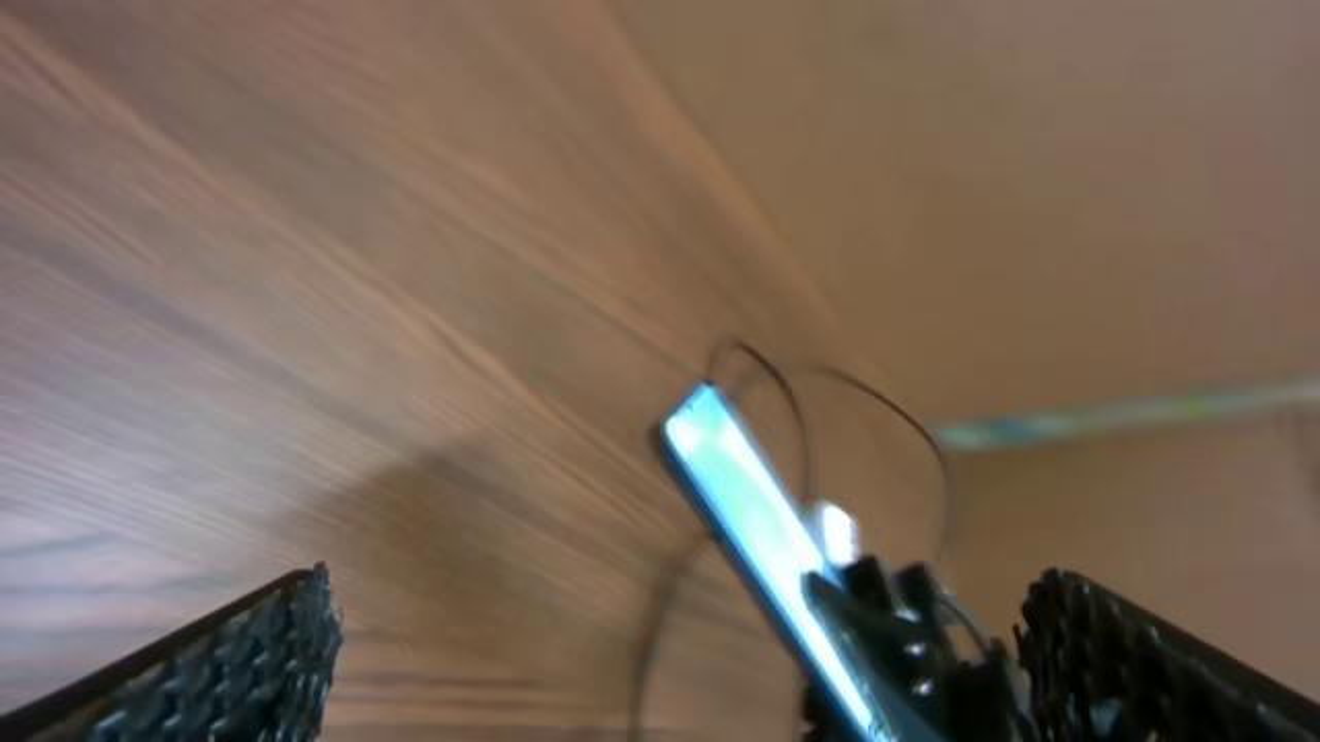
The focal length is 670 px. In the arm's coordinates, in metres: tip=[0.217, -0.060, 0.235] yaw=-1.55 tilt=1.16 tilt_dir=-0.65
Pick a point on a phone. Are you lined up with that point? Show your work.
Phone: at (716, 462)
Where the gripper would land if it went straight down: (72, 605)
Gap right in the image ≈ 0.136 m
Gap up in the image ≈ 0.054 m
Image right, in the arm's axes = (cos(yaw), sin(yaw)) = (cos(-1.55), sin(-1.55)) = (0.021, -1.000)
Image up, in the arm's axes = (-sin(yaw), cos(yaw)) = (1.000, 0.021)
Move = gap right × image right + gap up × image up = 0.136 × (0.021, -1.000) + 0.054 × (1.000, 0.021) = (0.057, -0.135) m
Target = tip + move = (0.217, -0.060) + (0.057, -0.135) = (0.274, -0.195) m
Length of the move = √(0.057² + (-0.135)²) = 0.147 m
Lined up (within 0.02 m)? 0.147 ≥ 0.02, so no
